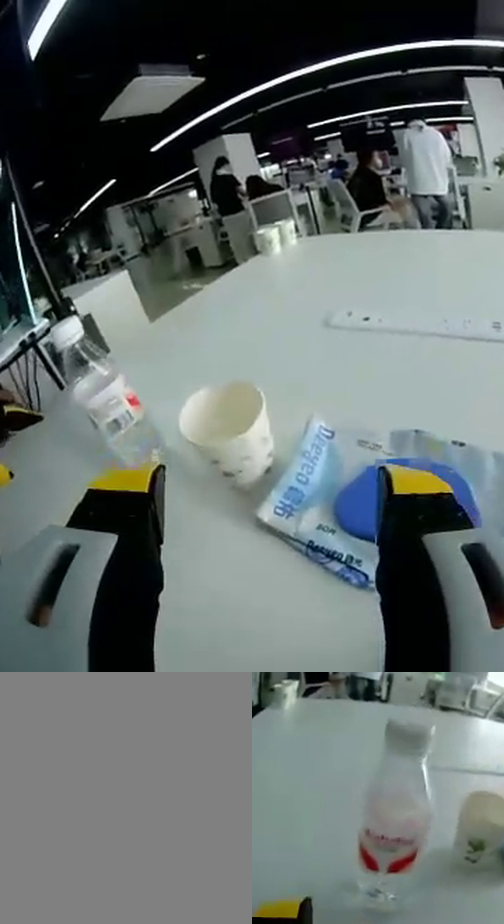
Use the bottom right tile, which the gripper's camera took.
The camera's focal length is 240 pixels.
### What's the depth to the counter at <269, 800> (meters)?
About 0.356 m

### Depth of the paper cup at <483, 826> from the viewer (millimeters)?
About 236 mm

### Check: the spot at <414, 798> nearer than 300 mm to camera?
Yes

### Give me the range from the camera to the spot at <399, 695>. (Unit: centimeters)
About 295.5 cm

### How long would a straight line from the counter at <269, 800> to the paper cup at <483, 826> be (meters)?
About 0.305 m

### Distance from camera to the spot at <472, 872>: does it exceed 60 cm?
No

